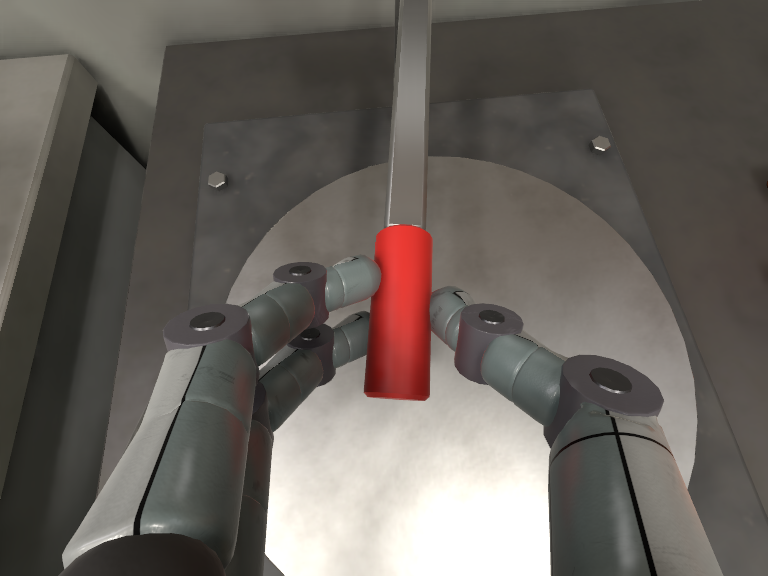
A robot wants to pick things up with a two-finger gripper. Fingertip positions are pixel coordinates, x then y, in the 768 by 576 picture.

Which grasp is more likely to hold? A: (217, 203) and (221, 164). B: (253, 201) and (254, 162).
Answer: A

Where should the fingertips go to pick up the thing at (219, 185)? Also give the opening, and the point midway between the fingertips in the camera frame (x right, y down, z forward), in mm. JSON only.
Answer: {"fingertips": [[199, 195], [238, 172]], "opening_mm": 37, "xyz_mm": [-136, -86, 283]}

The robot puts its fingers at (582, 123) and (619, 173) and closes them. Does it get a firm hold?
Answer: Yes

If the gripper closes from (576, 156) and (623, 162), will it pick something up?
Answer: No

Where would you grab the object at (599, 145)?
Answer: [[578, 137], [617, 159]]

